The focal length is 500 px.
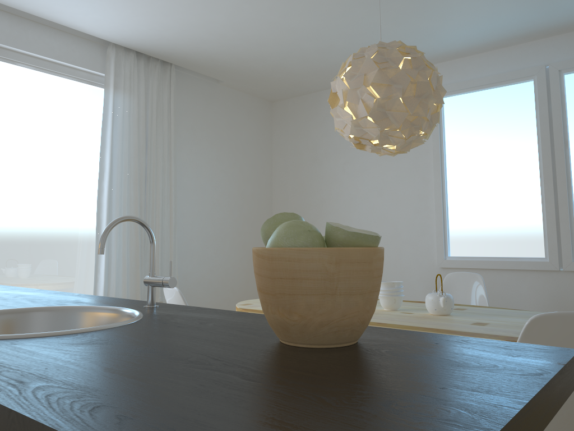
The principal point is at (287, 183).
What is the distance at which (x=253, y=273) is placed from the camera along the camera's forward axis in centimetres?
518

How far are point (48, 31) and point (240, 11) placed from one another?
1.46m

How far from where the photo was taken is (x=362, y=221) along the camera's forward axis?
478 centimetres

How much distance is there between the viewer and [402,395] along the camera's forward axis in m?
0.48

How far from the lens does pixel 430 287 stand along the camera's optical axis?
4.30 metres

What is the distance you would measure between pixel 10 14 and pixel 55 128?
83cm

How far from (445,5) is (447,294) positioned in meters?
1.96

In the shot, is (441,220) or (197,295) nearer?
(441,220)

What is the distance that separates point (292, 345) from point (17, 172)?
3.39m

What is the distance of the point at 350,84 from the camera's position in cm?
259

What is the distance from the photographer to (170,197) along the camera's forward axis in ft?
14.3

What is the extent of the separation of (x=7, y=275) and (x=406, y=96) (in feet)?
9.43

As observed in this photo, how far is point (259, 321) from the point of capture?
3.11 ft

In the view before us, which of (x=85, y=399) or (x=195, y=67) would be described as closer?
(x=85, y=399)

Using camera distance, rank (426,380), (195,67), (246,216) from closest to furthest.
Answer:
(426,380)
(195,67)
(246,216)

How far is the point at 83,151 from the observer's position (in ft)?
12.8

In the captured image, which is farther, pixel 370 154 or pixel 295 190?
pixel 295 190

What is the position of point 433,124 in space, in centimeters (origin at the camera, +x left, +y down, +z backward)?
(-79, -32, -267)

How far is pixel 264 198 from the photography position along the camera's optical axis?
541 cm

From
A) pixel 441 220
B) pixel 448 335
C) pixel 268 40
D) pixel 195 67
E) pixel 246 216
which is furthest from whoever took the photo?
pixel 246 216

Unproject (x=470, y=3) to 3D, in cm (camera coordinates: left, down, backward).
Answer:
(-123, -122, -334)

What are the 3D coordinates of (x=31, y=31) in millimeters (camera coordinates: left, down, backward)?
(1834, -1098, -3564)

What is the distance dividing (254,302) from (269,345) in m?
2.53
